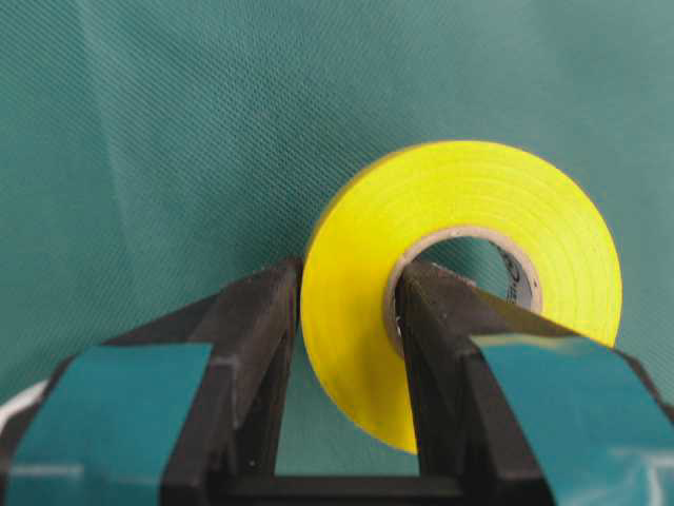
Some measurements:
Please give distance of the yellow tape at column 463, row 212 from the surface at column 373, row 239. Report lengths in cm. 2.0cm.
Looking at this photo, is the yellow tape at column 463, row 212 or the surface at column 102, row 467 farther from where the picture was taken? The yellow tape at column 463, row 212.
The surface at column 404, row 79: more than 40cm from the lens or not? No.
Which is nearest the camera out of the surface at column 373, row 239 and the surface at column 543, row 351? The surface at column 543, row 351.
